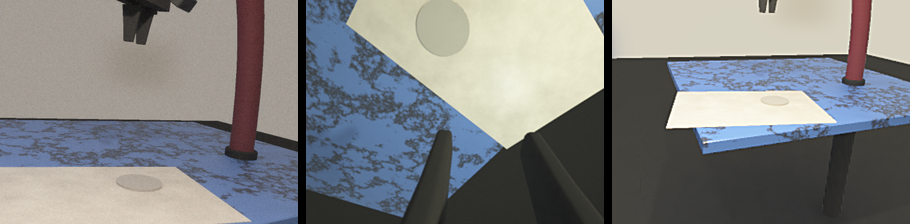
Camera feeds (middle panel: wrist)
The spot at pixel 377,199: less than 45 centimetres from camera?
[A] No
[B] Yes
A

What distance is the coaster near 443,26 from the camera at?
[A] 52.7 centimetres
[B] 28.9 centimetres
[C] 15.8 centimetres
B

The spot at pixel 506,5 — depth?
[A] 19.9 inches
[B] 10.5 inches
B

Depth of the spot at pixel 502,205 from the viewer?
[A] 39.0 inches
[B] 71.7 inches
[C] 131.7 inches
B

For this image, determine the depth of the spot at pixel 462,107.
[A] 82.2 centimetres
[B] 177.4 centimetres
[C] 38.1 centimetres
C

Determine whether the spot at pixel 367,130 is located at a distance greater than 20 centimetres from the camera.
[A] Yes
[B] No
A

